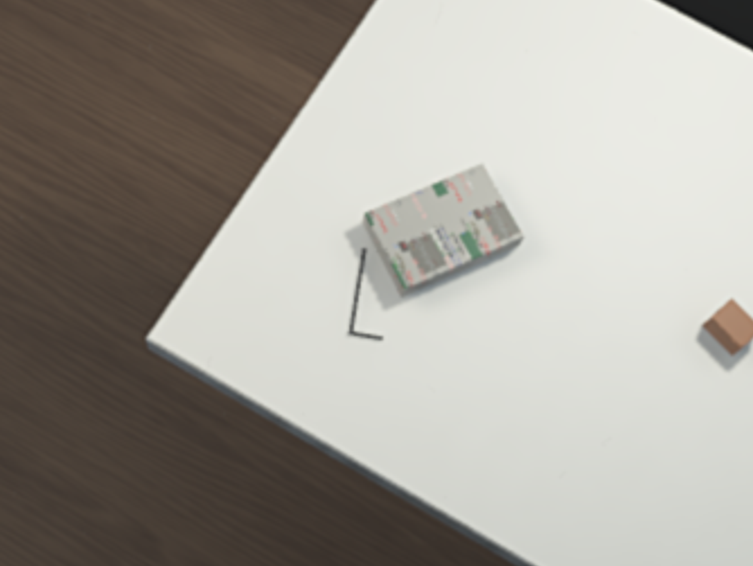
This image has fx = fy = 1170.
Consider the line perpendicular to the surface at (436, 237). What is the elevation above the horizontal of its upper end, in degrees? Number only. 90
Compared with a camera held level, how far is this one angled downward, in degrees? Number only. 69
